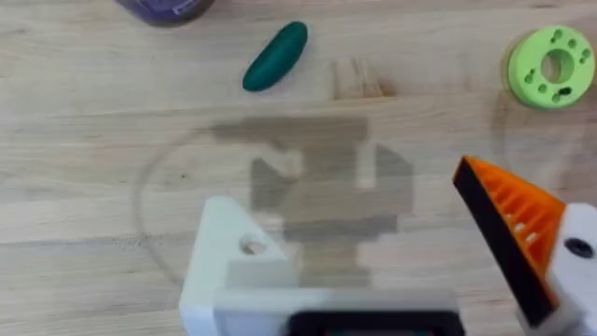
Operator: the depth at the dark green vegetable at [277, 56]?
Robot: approximately 37.3 centimetres
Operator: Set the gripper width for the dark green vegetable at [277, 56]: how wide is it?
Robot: approximately 3.7 centimetres
